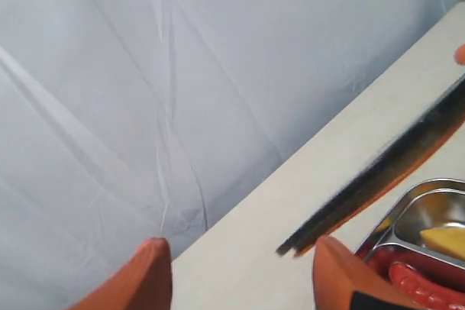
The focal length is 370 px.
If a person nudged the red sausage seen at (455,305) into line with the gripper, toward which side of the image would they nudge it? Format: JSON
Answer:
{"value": "left"}
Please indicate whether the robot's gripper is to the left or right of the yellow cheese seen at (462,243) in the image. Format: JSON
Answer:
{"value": "left"}
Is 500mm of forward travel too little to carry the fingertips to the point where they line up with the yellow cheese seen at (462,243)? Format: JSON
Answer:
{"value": false}
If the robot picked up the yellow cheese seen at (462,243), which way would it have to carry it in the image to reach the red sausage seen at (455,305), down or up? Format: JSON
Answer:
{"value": "down"}
